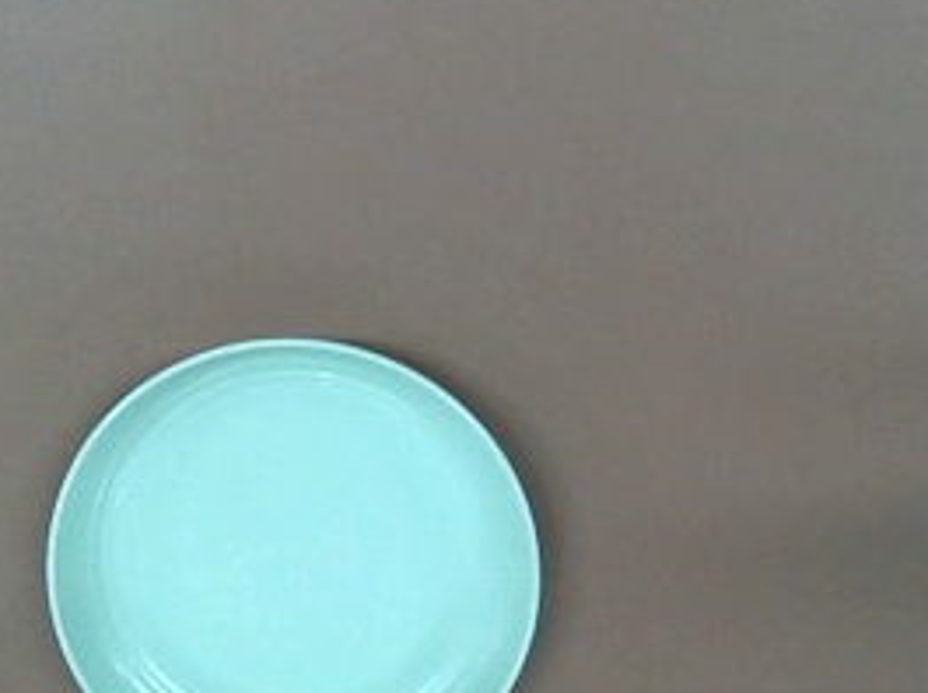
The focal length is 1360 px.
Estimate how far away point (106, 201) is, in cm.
54.4
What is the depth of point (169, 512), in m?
0.561
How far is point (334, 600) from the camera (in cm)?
56.8
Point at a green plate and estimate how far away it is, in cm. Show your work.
Location: (295, 568)
Edge pixels: (47, 574), (541, 574)
Size in the image = 541 - 47 = 494 px
Physical size ≈ 20.0 cm
Depth = focal length * physical size / size in the image = 1360 * 20.0 / 494 = 55.1 cm
